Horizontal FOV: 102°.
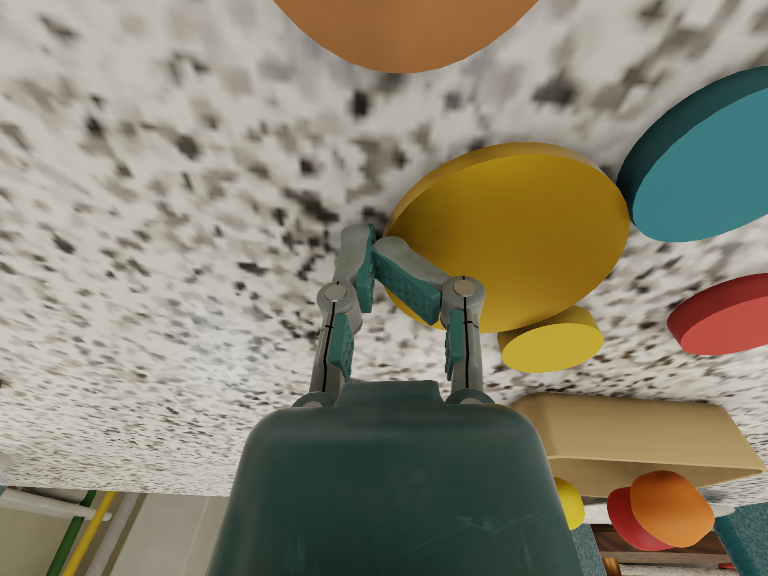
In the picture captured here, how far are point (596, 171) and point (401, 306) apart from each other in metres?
0.089

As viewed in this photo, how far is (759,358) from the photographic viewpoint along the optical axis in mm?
187

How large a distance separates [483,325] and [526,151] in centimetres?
8.7

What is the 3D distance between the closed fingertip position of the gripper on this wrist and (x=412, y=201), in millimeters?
23

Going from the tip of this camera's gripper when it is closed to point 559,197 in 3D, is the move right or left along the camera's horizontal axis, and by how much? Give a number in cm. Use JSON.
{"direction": "right", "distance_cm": 5.5}

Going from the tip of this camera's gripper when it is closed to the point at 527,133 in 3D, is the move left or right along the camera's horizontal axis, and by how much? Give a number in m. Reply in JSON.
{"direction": "right", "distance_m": 0.042}

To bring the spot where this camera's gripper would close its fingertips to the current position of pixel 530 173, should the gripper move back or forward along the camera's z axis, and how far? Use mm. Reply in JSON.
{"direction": "back", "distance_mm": 23}

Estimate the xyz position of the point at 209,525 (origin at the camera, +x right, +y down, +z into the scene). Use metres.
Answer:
(-1.567, 2.133, 2.783)

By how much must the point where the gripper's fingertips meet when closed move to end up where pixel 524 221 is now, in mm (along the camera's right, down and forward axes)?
(47, -11, -10)

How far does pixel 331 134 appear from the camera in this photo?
0.098 m

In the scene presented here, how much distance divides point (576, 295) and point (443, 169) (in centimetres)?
8.6

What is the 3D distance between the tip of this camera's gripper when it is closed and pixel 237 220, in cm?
6.3

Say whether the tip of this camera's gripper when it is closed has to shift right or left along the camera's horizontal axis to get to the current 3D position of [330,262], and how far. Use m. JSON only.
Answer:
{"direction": "left", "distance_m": 0.027}

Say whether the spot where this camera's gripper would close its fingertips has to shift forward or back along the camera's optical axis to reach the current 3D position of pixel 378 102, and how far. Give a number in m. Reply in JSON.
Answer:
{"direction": "back", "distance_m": 0.029}

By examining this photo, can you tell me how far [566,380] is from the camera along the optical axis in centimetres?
21.5

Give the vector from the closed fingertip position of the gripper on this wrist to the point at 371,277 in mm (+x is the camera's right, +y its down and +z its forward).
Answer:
(-7, 9, -13)

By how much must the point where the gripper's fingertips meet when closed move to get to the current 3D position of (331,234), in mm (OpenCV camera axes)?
(-25, -9, 8)

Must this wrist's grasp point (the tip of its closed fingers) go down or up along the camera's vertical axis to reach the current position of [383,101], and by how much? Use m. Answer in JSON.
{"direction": "up", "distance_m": 0.042}

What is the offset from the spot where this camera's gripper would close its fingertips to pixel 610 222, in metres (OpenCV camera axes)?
(0.076, -0.010, -0.011)

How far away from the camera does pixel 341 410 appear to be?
0.201ft
